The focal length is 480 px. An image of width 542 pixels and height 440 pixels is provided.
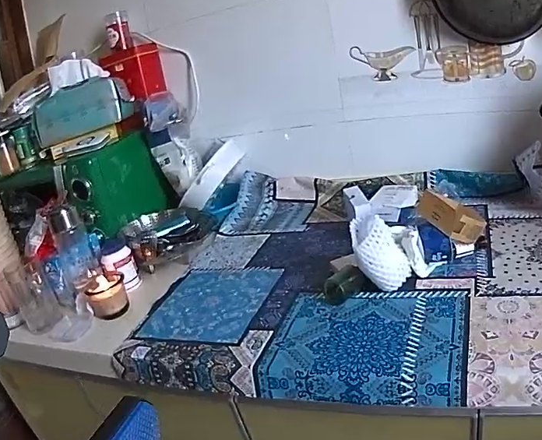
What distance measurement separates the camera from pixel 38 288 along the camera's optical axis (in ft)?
2.446

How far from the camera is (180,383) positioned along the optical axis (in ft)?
1.977

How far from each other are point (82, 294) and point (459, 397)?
0.610 m

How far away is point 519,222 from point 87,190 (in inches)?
30.12

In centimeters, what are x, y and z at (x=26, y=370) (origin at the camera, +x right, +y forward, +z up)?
(-48.7, 81.9, -27.2)

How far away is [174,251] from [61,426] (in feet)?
1.533

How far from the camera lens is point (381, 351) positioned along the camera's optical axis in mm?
522

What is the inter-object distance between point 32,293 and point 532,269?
0.793 meters

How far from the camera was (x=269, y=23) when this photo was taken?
91.8 centimetres

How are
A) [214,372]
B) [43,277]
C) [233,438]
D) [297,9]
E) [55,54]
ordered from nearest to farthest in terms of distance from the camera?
1. [214,372]
2. [233,438]
3. [43,277]
4. [297,9]
5. [55,54]

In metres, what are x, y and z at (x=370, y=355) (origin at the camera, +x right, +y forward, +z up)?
(0.110, 0.520, -0.153)

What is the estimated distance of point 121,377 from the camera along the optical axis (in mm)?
654

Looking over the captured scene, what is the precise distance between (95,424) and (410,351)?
61.9cm

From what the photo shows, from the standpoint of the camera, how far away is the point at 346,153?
3.168 ft

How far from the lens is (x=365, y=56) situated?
0.876 metres

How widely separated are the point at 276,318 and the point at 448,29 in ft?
1.962

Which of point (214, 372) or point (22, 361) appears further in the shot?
point (22, 361)

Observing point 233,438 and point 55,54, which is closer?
point 233,438

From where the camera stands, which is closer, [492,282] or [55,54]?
[492,282]

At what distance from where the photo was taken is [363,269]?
0.626m

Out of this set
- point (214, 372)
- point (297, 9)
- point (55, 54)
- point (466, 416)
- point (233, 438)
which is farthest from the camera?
point (55, 54)

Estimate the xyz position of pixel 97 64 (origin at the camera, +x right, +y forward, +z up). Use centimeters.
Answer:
(-39.8, 99.7, 35.1)

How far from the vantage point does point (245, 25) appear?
93.5cm
